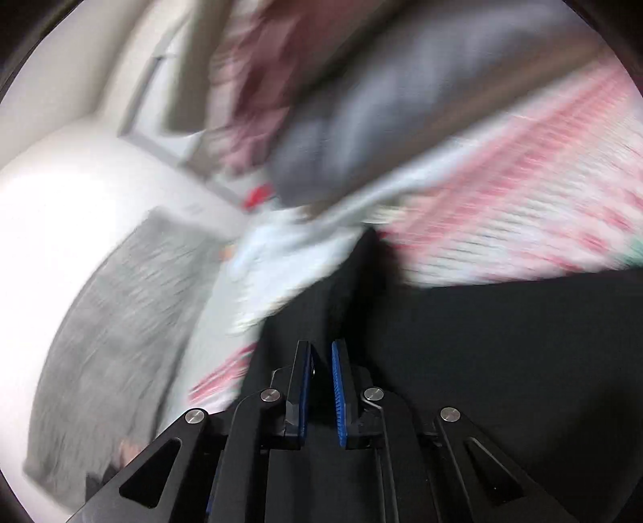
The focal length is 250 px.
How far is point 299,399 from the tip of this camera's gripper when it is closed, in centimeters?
5.1

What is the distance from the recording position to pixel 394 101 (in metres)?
0.203

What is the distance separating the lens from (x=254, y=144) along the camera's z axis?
28.7cm

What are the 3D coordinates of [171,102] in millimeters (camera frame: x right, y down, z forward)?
(-272, -326, 293)

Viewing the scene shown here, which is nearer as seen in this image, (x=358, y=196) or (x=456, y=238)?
(x=456, y=238)

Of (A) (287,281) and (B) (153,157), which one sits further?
(B) (153,157)

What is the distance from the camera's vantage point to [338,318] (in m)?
0.172

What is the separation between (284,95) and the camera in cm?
23.3

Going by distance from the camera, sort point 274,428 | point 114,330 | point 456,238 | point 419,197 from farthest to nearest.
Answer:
point 114,330, point 419,197, point 456,238, point 274,428

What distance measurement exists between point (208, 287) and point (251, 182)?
41.32 inches

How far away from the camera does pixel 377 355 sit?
153mm

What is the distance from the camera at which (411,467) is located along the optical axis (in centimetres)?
4.6

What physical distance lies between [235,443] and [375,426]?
0.140 feet

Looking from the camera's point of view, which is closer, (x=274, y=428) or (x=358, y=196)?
(x=274, y=428)

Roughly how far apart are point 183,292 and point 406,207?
112.1cm

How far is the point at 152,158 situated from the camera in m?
1.502

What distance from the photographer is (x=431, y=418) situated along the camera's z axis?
68 millimetres

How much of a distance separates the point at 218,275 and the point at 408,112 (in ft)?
3.845

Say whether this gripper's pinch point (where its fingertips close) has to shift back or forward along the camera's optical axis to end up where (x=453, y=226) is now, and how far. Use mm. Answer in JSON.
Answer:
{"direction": "forward", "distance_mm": 33}

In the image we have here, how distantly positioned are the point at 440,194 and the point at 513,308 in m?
0.127

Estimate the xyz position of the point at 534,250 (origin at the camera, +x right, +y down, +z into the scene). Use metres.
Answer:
(0.117, -0.018, 0.100)

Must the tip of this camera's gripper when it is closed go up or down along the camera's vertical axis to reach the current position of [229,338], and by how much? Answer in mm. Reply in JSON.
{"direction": "down", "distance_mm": 75}

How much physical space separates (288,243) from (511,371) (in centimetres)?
42.3

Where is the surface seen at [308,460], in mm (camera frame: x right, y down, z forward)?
(-10, 119, 136)

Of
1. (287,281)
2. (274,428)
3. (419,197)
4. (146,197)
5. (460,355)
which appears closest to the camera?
(274,428)

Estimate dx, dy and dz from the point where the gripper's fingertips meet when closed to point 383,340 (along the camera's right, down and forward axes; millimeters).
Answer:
(39, 1, 28)

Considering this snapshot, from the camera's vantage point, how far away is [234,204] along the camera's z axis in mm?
1814
